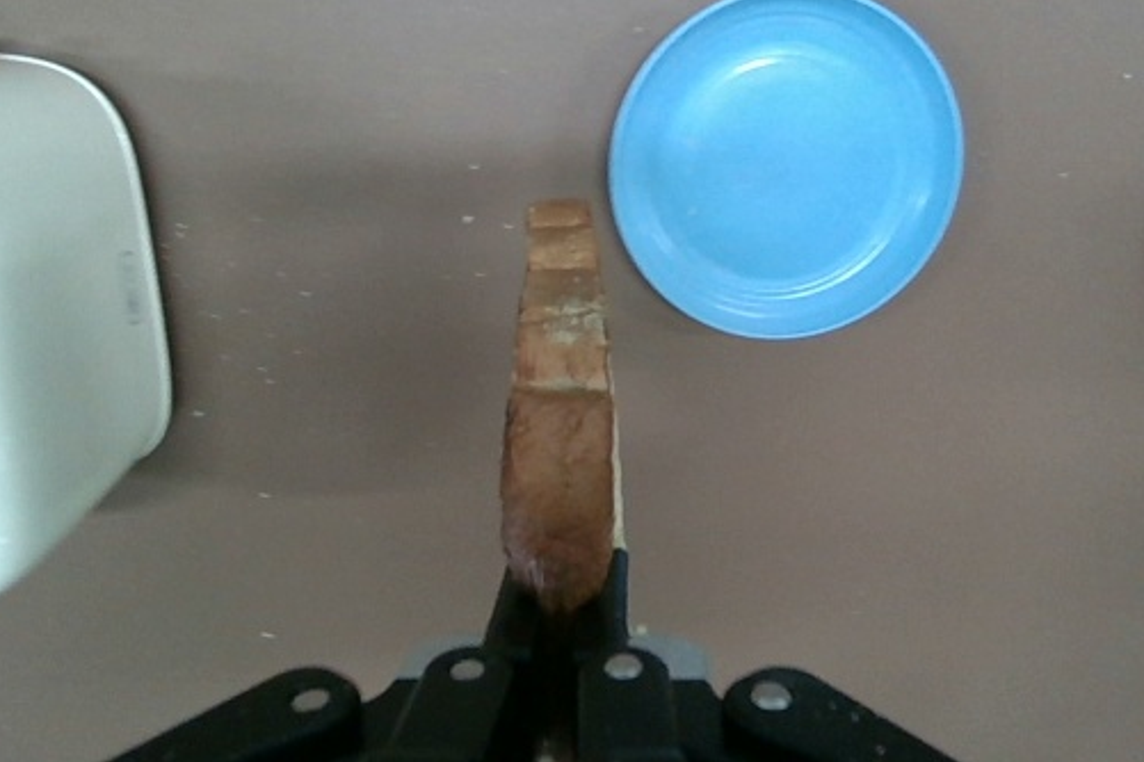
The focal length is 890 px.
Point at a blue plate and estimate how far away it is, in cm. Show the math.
Position in the image: (788, 140)
Edges: (610, 160), (962, 160)
Size in pixels = 962 - 610 = 352 px
Physical size ≈ 19.9 cm
Depth = focal length × physical size / size in pixels = 890 × 19.9 / 352 = 50.3 cm
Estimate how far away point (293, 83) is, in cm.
47.5
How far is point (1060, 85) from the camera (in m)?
0.52
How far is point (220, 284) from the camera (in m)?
0.50
